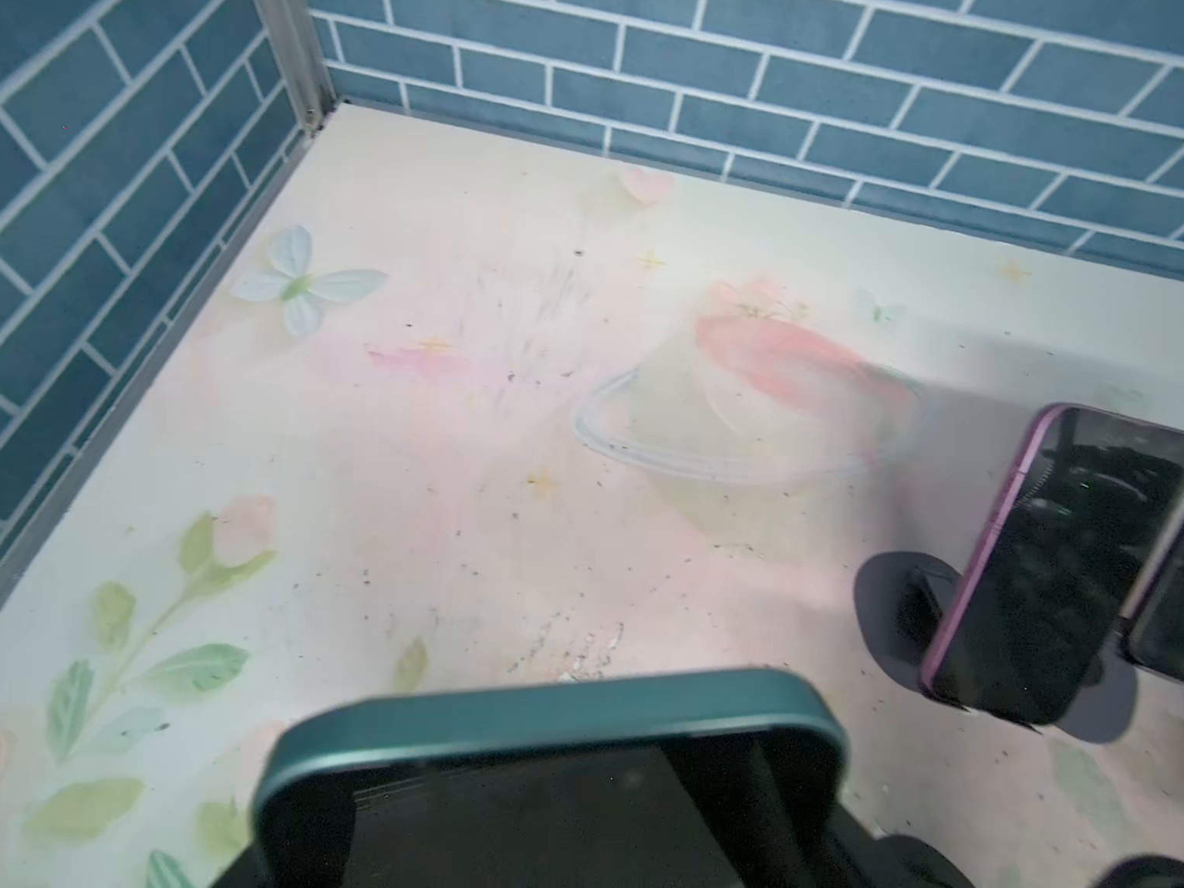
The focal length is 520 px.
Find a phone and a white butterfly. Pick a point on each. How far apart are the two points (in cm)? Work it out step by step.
Phone: at (1102, 468), depth ≈ 23.7 cm
White butterfly: at (285, 281), depth ≈ 42.6 cm
Difference across the image ≈ 49.3 cm
Depth difference = 42.6 − 23.7 = 18.9 cm
Straight-line distance = √(difference across the image² + depth difference²) = √(49.3² + 18.9²) = 52.8 cm
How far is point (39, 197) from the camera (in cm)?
33.9
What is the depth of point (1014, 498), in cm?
24.4
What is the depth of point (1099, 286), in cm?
46.7
